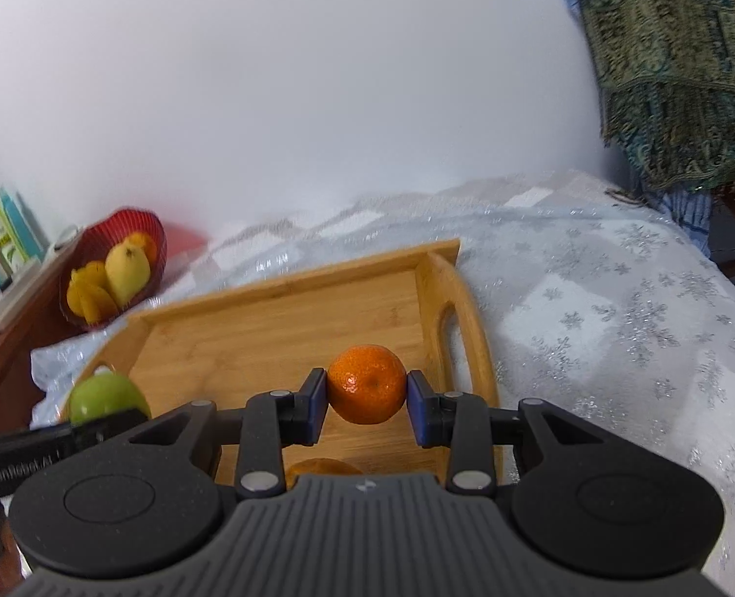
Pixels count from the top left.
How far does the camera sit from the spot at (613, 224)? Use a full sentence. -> The spot at (613, 224) sits 311 mm from the camera.
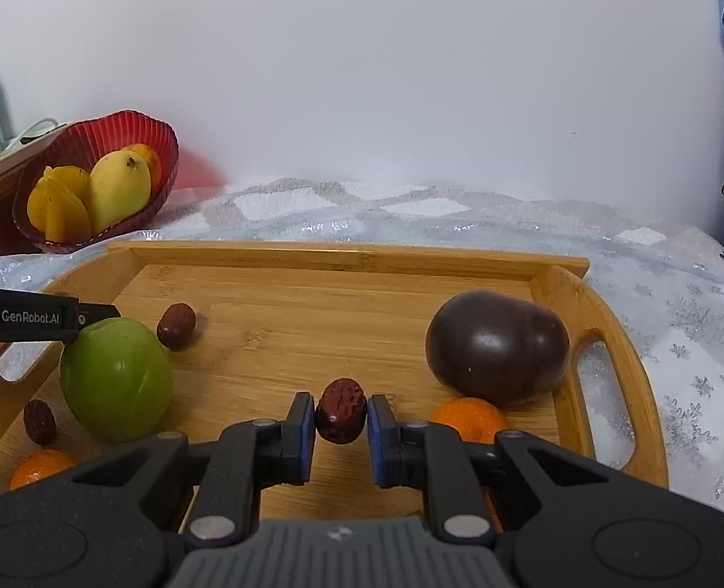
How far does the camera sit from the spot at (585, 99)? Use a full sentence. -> The spot at (585, 99) sits 434 mm from the camera.
